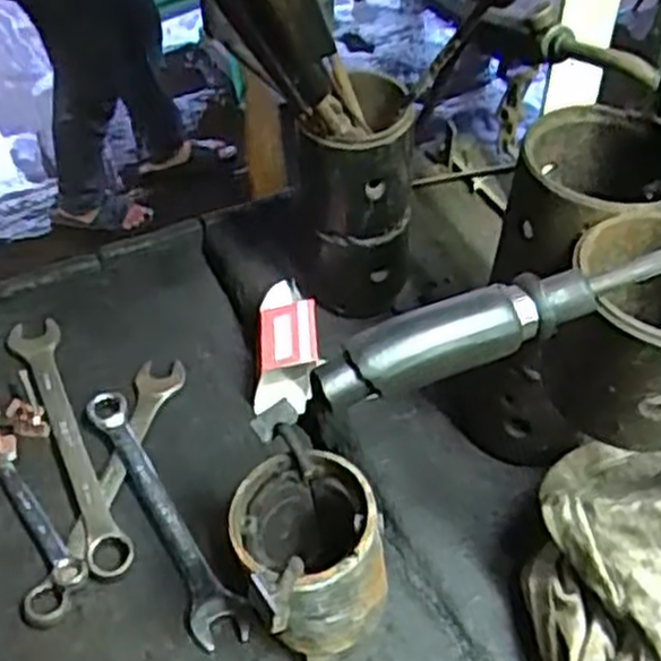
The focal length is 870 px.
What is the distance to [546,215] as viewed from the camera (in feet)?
1.483

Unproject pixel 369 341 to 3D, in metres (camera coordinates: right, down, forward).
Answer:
(0.016, 0.004, 0.346)

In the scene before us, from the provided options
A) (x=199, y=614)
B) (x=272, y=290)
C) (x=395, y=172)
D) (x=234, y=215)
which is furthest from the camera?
(x=234, y=215)

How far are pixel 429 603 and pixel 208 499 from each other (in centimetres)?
16.6

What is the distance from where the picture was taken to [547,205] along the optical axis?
0.445 m

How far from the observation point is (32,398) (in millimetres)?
622

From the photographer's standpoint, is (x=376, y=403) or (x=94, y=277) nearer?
(x=376, y=403)

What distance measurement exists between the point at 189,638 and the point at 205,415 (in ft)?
0.535

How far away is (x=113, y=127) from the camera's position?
2.476 metres

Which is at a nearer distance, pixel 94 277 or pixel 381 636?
pixel 381 636

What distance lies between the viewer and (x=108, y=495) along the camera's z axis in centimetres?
58.7

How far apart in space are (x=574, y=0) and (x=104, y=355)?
0.419 meters

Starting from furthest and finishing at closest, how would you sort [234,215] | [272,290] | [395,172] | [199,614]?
[234,215] → [272,290] → [395,172] → [199,614]

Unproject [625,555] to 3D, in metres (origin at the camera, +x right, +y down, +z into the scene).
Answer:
(0.148, 0.113, 0.440)

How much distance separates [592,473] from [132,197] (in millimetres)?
2137

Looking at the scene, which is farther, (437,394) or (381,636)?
(437,394)

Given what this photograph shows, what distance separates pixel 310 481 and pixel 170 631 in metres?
0.140

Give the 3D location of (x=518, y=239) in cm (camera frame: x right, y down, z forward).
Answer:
(10.5, -5.1, 48.1)

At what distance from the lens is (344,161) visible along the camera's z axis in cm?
56.2

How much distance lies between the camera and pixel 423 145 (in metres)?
0.790

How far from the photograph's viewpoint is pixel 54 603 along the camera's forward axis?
53.3cm

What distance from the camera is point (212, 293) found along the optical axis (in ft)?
2.346

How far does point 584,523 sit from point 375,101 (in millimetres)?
316
